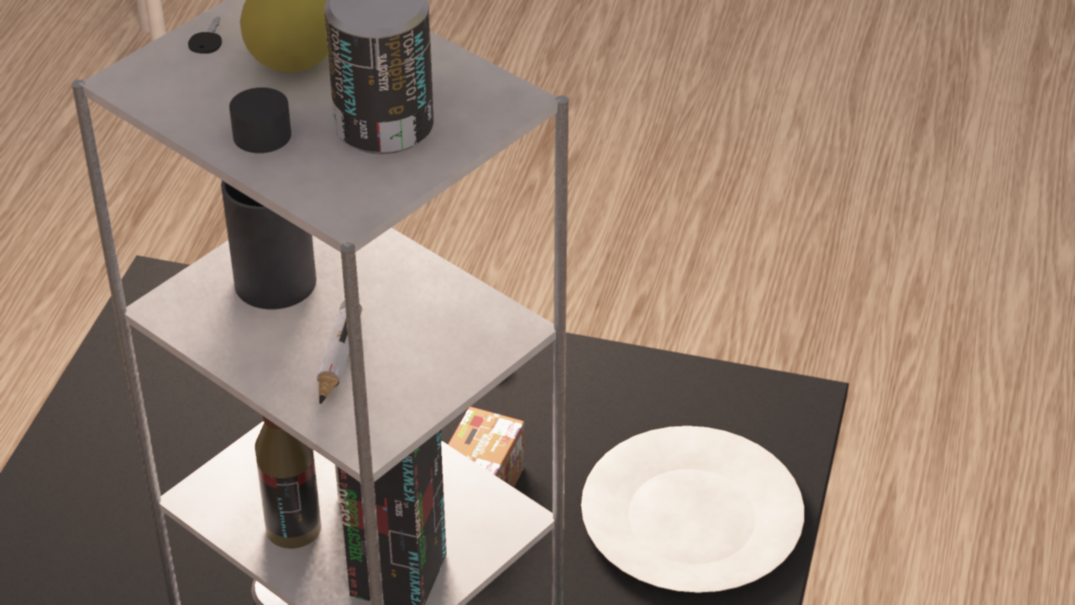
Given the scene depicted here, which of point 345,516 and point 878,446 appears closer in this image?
point 345,516

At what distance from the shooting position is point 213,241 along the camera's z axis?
3.657 m

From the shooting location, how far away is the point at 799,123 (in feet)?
12.835

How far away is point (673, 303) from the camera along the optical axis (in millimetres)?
3535

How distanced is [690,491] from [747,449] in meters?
0.083

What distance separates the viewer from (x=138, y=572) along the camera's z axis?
2136 mm

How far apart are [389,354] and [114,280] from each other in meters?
0.235

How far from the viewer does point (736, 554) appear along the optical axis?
2.148 metres

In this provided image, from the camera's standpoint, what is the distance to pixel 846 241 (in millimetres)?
3656

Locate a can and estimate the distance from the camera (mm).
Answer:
[380, 72], 1448 mm

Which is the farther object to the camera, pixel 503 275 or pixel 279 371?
pixel 503 275

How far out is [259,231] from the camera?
166.8 centimetres

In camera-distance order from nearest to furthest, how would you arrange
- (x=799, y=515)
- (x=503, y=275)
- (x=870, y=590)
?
(x=799, y=515) < (x=870, y=590) < (x=503, y=275)

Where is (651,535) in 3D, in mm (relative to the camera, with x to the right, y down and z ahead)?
(120, 246, 2168)

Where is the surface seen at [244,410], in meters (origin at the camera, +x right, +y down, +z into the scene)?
(-0.330, 0.122, 2.312)

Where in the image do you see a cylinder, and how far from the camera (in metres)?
(260, 120), 1.486 metres

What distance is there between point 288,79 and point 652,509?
80.2 cm

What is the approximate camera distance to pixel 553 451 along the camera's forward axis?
5.922 feet

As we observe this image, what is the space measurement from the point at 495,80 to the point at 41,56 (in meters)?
2.700
